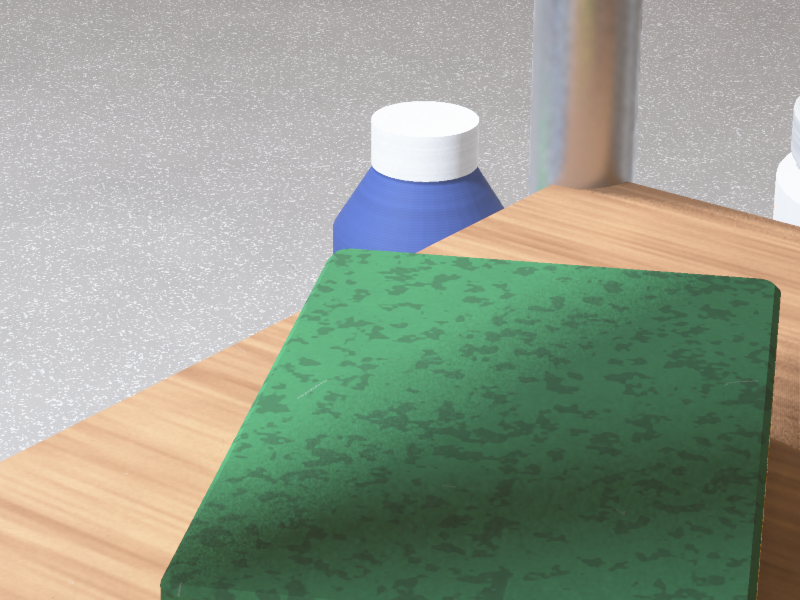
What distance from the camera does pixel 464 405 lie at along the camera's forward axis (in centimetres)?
33.5

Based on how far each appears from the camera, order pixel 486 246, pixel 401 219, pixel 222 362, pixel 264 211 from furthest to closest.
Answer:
1. pixel 264 211
2. pixel 401 219
3. pixel 486 246
4. pixel 222 362

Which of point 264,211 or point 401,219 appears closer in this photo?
point 401,219

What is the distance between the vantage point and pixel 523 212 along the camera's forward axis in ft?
1.547

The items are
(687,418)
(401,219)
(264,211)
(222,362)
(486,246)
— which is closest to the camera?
(687,418)

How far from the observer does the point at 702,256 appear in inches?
17.80

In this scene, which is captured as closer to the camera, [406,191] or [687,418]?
[687,418]

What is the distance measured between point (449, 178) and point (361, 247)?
31mm

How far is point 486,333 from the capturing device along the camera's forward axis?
0.357m

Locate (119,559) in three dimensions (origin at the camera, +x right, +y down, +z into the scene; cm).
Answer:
(-4.0, 3.7, 34.9)

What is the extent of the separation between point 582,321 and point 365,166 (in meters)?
0.595

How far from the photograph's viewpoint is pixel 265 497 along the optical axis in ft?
1.018

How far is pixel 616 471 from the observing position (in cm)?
31.7

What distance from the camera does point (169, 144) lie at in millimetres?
973

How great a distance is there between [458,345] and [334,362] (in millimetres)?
19

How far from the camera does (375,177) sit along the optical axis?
68.8 cm

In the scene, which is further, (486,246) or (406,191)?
(406,191)

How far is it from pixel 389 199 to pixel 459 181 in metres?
0.020

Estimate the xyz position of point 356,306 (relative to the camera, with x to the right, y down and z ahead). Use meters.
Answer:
(-0.006, 0.001, 0.365)

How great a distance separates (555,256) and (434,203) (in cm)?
22.9

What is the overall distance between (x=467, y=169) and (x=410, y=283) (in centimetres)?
31.3

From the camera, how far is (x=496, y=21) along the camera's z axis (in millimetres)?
1125

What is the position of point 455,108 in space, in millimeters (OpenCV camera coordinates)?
(16, -54, 696)
